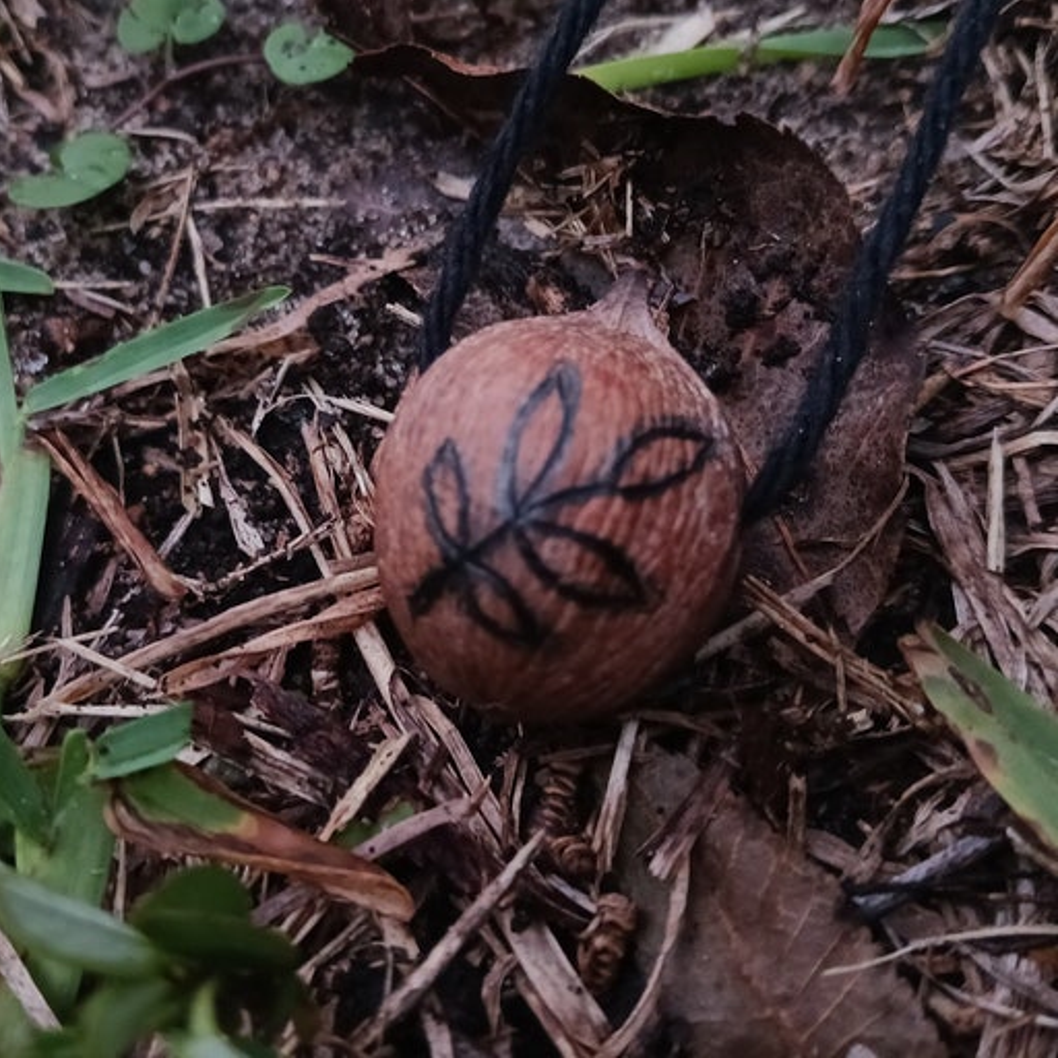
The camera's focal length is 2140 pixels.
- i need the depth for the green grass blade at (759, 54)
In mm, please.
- Close to 167 millimeters.
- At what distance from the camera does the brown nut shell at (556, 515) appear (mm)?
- I'd say 127 millimeters.
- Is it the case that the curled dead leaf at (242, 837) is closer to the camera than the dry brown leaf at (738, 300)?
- yes
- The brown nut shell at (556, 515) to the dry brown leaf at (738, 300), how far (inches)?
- Around 1.2 inches.
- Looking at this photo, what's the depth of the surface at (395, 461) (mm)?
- It's about 134 millimeters away.
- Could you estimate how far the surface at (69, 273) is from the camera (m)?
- Roughly 0.164 meters from the viewpoint.
